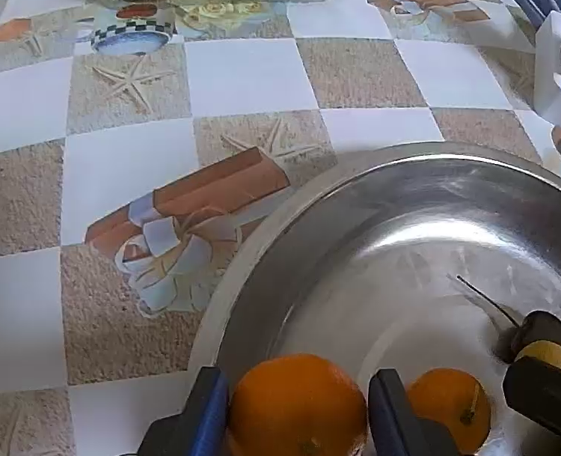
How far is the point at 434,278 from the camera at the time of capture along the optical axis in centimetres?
20.1

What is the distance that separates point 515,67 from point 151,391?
0.314 metres

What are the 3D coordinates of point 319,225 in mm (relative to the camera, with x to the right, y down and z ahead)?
(15, -1, 181)

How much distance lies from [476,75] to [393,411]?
0.839ft

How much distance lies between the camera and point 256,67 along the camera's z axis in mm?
252

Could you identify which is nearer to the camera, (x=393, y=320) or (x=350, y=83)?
(x=393, y=320)

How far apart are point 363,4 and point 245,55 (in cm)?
10.7

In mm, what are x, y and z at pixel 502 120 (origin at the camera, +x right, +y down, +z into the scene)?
(139, -70, 261)

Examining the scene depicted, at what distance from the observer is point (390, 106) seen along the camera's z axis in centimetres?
25.1

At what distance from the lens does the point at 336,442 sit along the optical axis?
108mm

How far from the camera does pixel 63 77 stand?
0.772 ft

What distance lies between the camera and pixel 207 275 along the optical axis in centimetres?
19.1

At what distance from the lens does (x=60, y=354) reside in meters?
0.168

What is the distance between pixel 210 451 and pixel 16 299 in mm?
132

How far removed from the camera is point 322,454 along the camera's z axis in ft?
0.350

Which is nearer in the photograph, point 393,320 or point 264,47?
point 393,320

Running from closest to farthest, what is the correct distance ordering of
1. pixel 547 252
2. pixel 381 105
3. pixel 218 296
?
pixel 218 296 → pixel 547 252 → pixel 381 105
